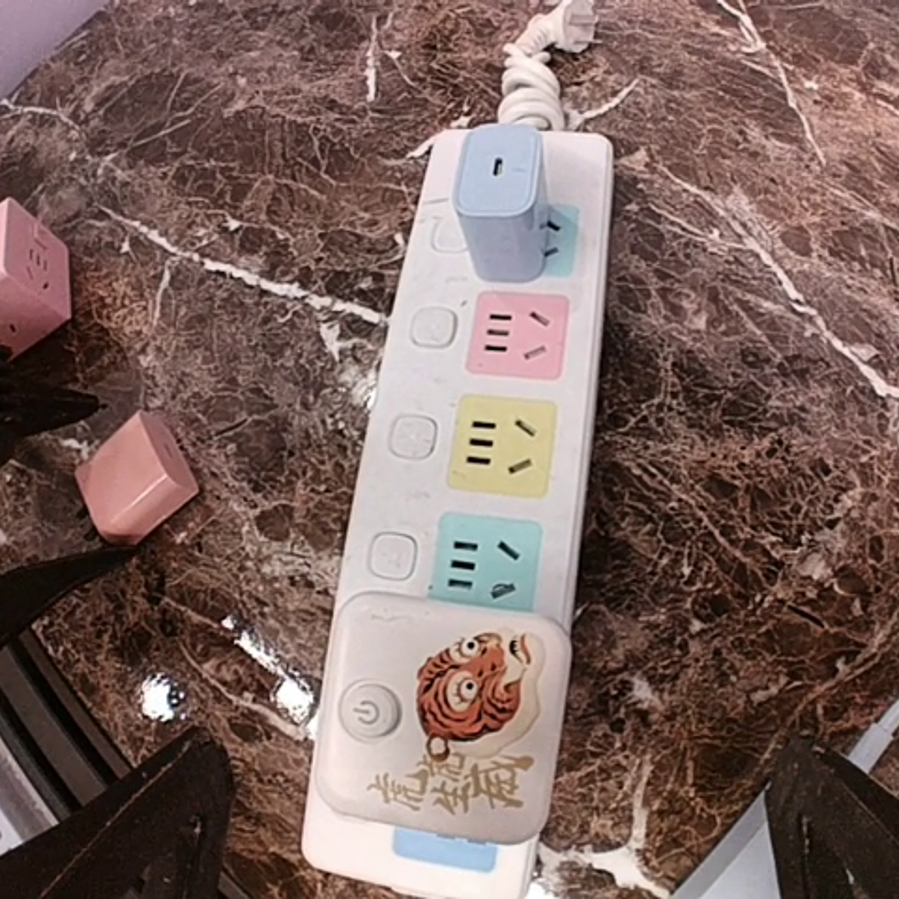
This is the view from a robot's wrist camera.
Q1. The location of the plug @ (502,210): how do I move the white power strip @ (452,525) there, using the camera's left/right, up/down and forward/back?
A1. right by 17 mm, up by 101 mm, back by 16 mm

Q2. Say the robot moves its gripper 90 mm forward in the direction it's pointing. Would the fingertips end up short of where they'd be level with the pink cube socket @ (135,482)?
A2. yes

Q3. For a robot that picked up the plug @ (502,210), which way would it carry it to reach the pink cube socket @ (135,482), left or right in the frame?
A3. left

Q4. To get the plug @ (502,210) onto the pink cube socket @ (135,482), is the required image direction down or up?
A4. down

